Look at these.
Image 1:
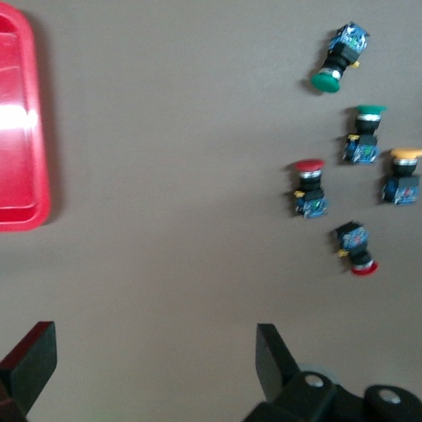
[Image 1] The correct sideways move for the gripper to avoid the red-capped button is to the left.
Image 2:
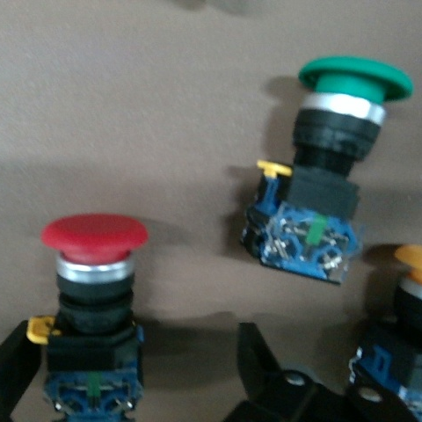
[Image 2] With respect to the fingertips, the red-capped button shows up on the left side of the frame.
